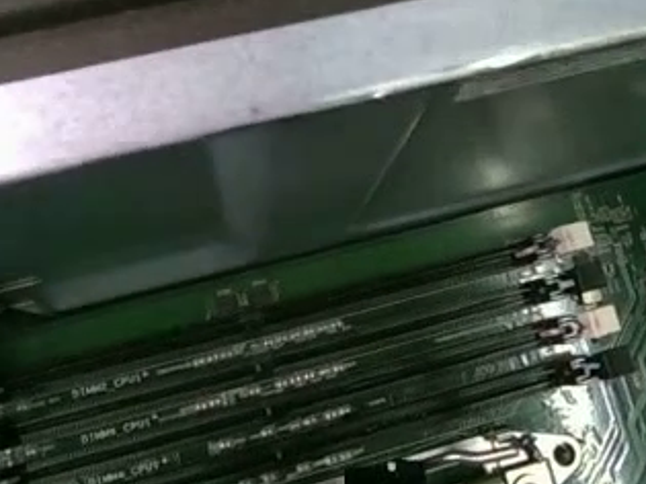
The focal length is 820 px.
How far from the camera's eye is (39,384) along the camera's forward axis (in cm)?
19.3

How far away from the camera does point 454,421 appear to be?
0.653ft

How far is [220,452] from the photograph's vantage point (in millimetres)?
194

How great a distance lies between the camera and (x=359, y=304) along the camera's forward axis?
20.2 centimetres

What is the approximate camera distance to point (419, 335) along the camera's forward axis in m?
0.20

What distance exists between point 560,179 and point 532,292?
0.095 ft

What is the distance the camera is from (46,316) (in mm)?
194

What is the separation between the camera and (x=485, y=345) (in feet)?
0.66

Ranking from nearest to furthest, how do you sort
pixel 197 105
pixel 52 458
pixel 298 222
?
pixel 197 105 < pixel 298 222 < pixel 52 458

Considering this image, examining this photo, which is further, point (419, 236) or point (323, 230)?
point (419, 236)

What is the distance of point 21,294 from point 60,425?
0.04 metres

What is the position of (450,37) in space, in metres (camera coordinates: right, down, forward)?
(0.009, -0.015, 0.057)

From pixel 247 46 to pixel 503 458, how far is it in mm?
163

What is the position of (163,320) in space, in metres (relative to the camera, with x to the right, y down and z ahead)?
(-0.038, 0.019, 0.198)

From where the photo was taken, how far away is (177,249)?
15.8cm

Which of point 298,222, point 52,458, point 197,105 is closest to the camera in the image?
point 197,105

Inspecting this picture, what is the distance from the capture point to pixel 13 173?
0.05 metres

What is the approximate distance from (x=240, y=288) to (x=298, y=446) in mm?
40

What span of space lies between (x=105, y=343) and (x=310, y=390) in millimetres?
50

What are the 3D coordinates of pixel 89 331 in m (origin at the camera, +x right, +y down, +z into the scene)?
(-0.055, 0.021, 0.196)

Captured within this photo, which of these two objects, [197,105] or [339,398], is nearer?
[197,105]

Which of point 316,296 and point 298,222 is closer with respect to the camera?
point 298,222
